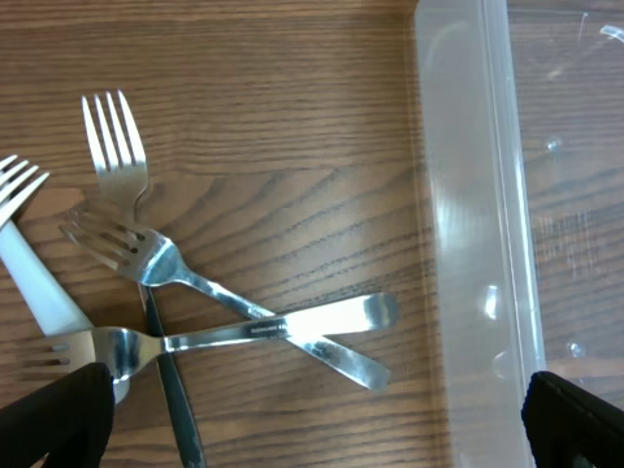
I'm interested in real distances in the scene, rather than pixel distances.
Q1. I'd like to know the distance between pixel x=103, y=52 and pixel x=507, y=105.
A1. It's about 203 mm.

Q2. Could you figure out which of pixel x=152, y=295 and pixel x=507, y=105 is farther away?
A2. It's pixel x=152, y=295.

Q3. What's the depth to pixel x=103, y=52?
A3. The camera is 225 mm from pixel x=103, y=52.

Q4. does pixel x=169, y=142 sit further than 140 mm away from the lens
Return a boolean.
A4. true

